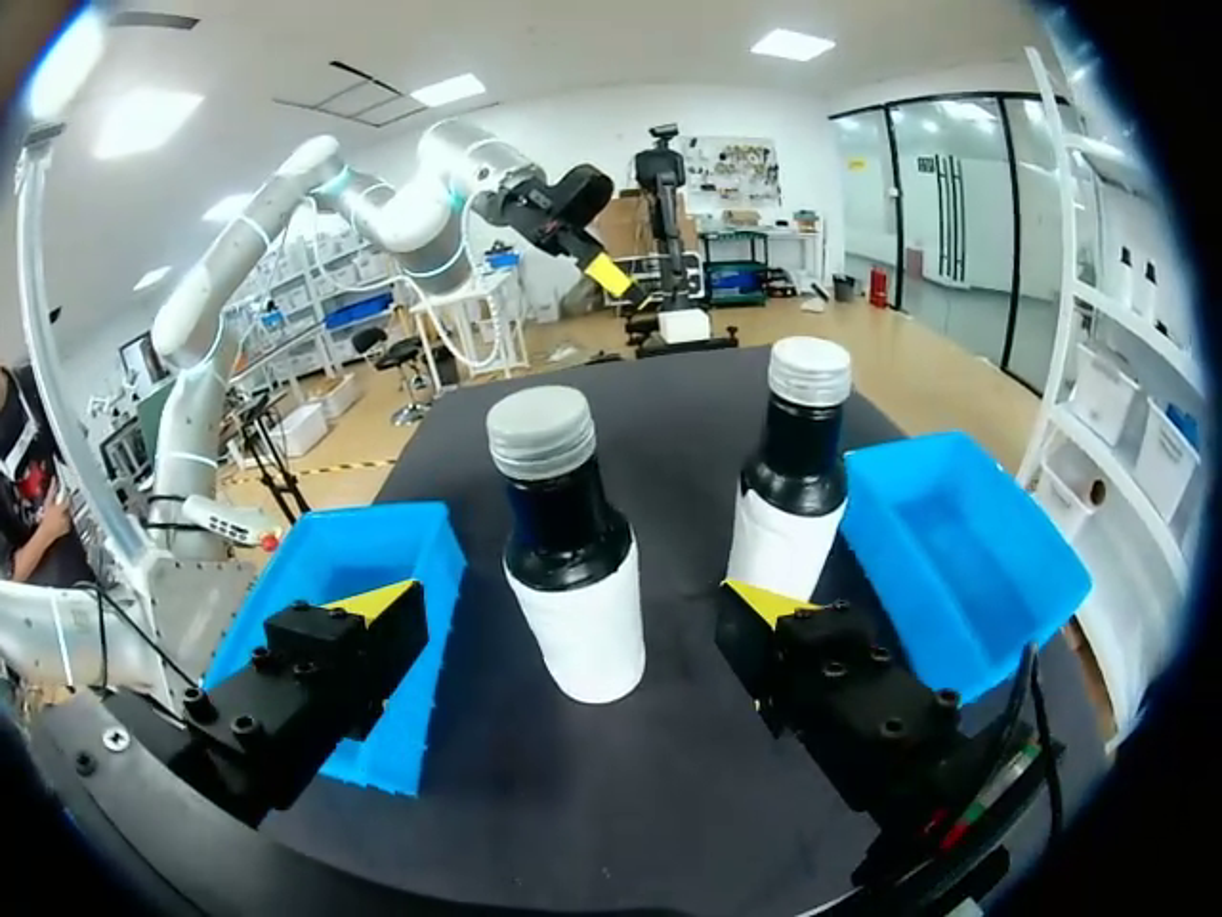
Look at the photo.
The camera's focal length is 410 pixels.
required jaw opening for the bottle seen at (569,553)	5.7 cm
depth at the bottle seen at (569,553)	15.7 cm
